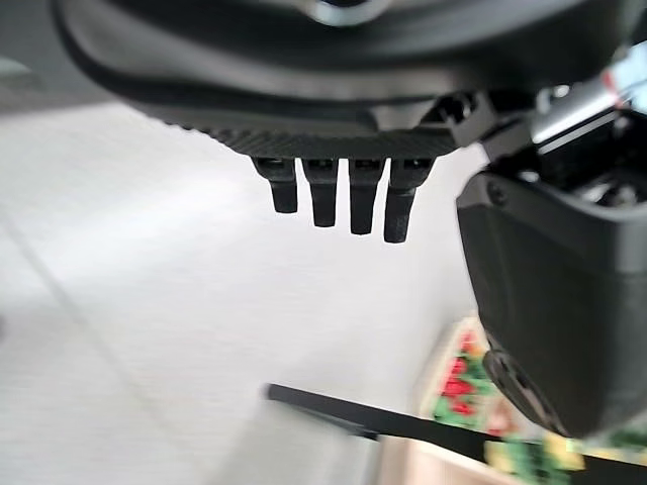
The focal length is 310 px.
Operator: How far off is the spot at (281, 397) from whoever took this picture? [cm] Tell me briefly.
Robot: In camera coordinates, the spot at (281, 397) has a depth of 60.5 cm.
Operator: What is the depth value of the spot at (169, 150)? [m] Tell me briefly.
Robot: The camera is separated from the spot at (169, 150) by 0.583 m.
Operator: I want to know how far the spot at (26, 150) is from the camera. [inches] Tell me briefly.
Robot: The estimated depth of the spot at (26, 150) from the camera is 17.1 in.
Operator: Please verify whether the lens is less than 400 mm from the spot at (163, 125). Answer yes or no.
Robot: no
